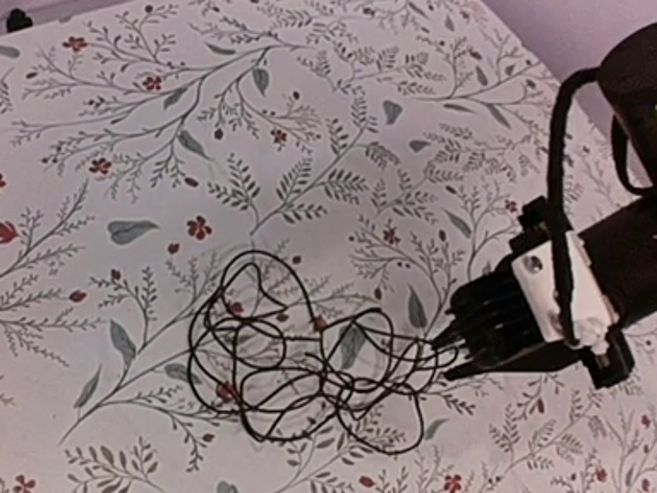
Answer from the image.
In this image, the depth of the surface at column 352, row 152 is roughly 18.2 inches.
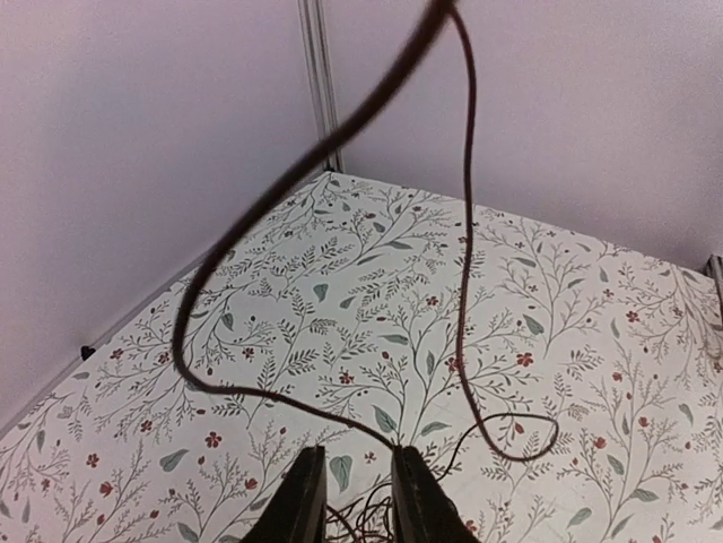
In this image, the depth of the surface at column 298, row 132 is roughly 27.0 inches.
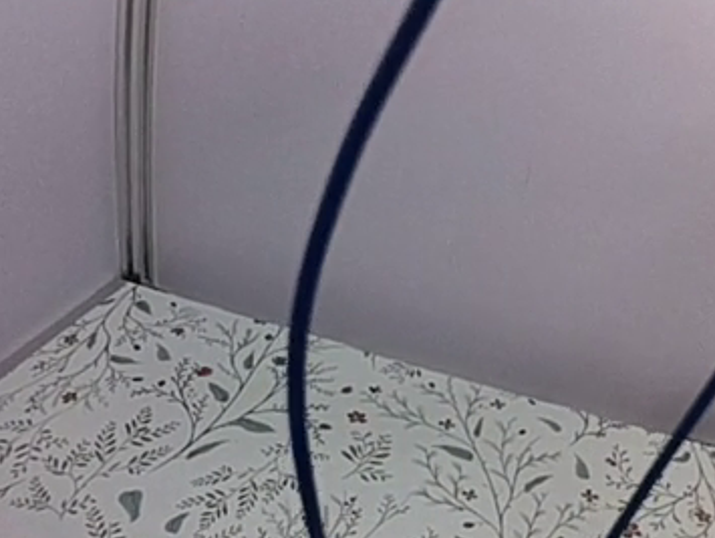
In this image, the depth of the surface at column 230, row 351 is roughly 25.8 inches.
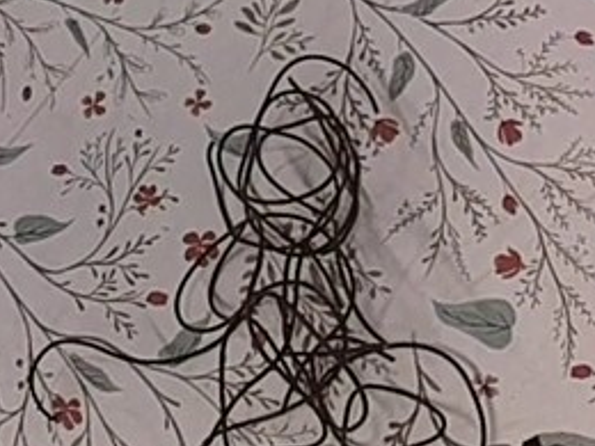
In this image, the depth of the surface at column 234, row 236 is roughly 12.8 inches.
